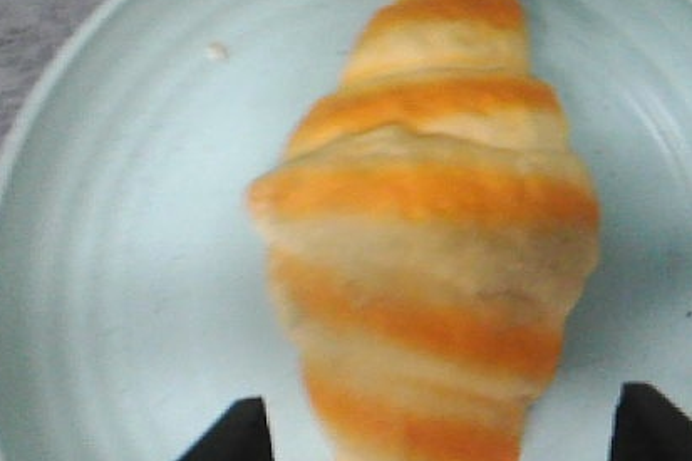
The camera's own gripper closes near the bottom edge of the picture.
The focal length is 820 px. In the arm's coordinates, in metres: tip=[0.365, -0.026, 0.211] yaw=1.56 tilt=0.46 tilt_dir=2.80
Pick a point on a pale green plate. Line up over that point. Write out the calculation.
Pale green plate: at (121, 322)
Where the gripper would land: (405, 395)
Gap right in the image ≈ -0.067 m
Gap up in the image ≈ 0.018 m
Image right, in the arm's axes = (cos(yaw), sin(yaw)) = (cos(1.56), sin(1.56)) = (0.011, 1.000)
Image up, in the arm's axes = (-sin(yaw), cos(yaw)) = (-1.000, 0.011)
Move = gap right × image right + gap up × image up = -0.067 × (0.011, 1.000) + 0.018 × (-1.000, 0.011) = (-0.019, -0.067) m
New position = tip + move = (0.365, -0.026) + (-0.019, -0.067) = (0.346, -0.093) m
Length of the move = √((-0.019)² + (-0.067)²) = 0.070 m
Lined up before the move (within 0.02 m)? 0.070 ≥ 0.02, so no
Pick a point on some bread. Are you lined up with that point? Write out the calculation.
Bread: at (428, 213)
Where the gripper would land: (405, 395)
Gap right in the image ≈ 0.005 m
Gap up in the image ≈ 0.039 m
Image right, in the arm's axes = (cos(yaw), sin(yaw)) = (cos(1.56), sin(1.56)) = (0.011, 1.000)
Image up, in the arm's axes = (-sin(yaw), cos(yaw)) = (-1.000, 0.011)
Move = gap right × image right + gap up × image up = 0.005 × (0.011, 1.000) + 0.039 × (-1.000, 0.011) = (-0.039, 0.005) m
New position = tip + move = (0.365, -0.026) + (-0.039, 0.005) = (0.326, -0.021) m
Length of the move = √((-0.039)² + 0.005²) = 0.039 m
Lined up (within 0.02 m)? 0.039 ≥ 0.02, so no
